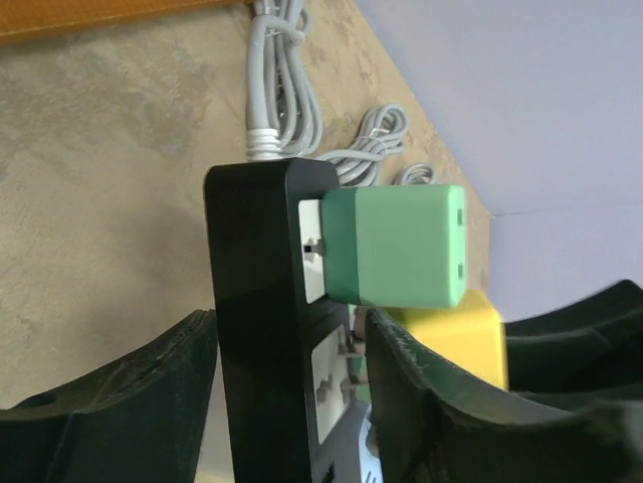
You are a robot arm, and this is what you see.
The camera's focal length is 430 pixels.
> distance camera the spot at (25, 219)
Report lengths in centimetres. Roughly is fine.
Looks like 20 centimetres.
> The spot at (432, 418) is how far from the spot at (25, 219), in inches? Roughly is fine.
Straight line: 8 inches.
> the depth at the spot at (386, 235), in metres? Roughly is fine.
It's about 0.14 metres away.
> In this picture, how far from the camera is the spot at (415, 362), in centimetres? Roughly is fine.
It's 9 centimetres away.
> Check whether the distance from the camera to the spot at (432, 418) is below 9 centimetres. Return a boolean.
True
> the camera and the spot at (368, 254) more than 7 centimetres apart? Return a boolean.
True
